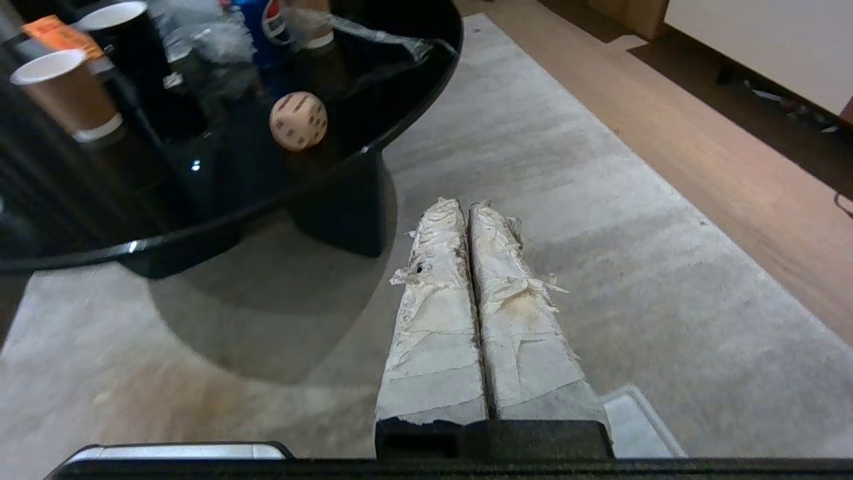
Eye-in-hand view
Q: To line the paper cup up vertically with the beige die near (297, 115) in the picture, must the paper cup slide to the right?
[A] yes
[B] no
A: [A]
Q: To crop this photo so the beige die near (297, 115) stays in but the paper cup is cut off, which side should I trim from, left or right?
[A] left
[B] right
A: [A]
